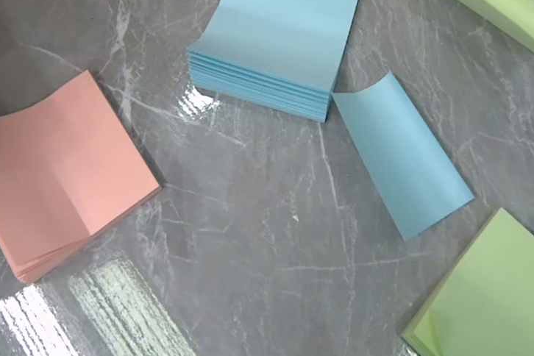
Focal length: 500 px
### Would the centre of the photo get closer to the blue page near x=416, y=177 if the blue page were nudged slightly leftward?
Yes.

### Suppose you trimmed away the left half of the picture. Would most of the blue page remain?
Yes.

